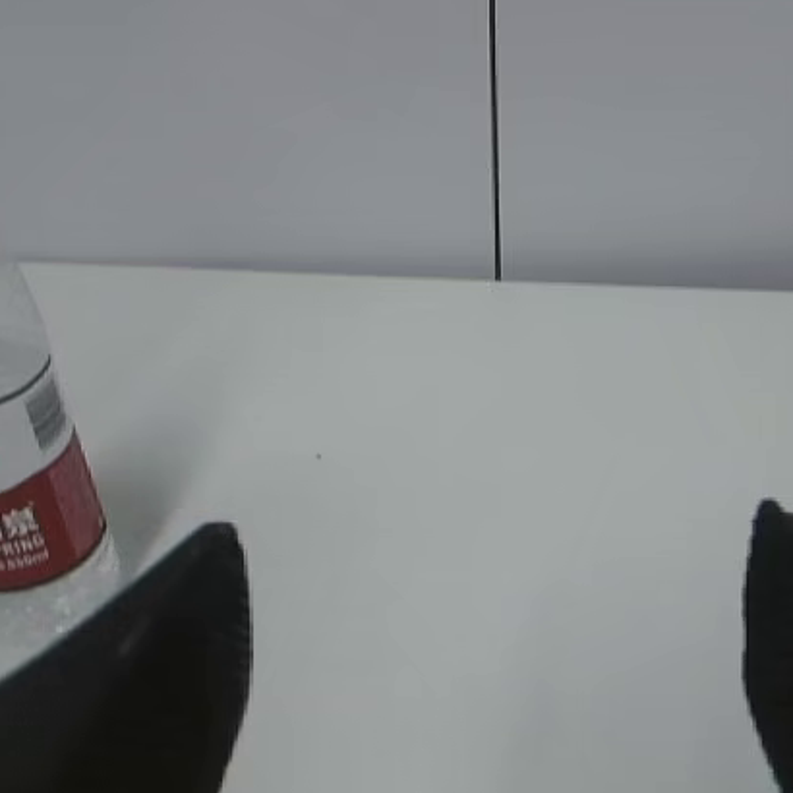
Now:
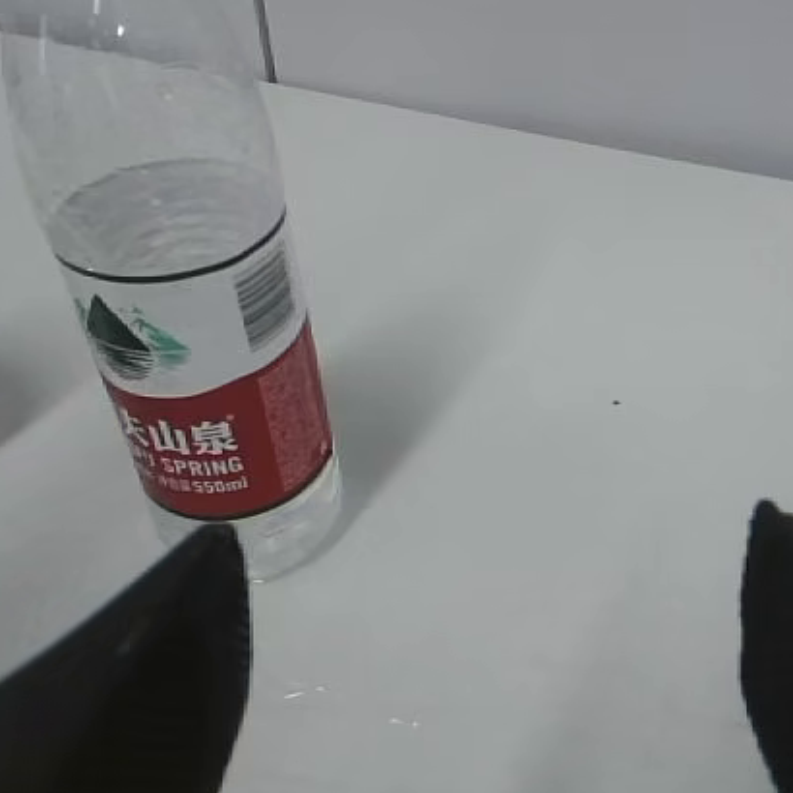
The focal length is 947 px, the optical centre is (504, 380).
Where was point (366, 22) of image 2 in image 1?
[58, 198]
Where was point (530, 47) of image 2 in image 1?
[207, 203]
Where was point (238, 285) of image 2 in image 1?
[28, 405]
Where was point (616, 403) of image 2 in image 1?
[320, 455]
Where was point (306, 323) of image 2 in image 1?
[74, 430]
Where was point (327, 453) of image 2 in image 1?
[103, 526]
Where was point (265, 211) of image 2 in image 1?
[39, 355]
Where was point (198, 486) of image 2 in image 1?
[11, 563]
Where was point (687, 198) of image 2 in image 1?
[353, 301]
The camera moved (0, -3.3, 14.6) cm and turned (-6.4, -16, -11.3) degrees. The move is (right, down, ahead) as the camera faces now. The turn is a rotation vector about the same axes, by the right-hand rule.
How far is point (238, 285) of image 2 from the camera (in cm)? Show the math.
Match in image 1: (28, 405)
Lens distortion: small
With the camera's turn undone = (28, 405) rotated by (6.4, 16, 11.3) degrees = (335, 240)
Disparity in x = 335 - 238 = 97 px
Pixels from centre = 335 - 504 = -169 px
Depth = (focal length · move right - pixels from centre · move ahead) / disparity = (947 · 0 - (-169) · 14.6) / 97 = (0 - (-2467.4)) / 97 = 2467.4 / 97 = 25.4 cm
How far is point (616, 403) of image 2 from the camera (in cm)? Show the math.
Match in image 1: (320, 455)
Lens distortion: small
With the camera's turn undone = (320, 455) rotated by (6.4, 16, 11.3) degrees = (585, 338)
Disparity in y = 338 - 403 = -65 px
Pixels from centre = 338 - 380 = -42 px
Depth = (focal length · move down - pixels from centre · move ahead) / disparity = (947 · (-3.3) - (-42) · 14.6) / (-65) = (-3125.1 - (-613.2)) / (-65) = -2511.9 / (-65) = 38.6 cm
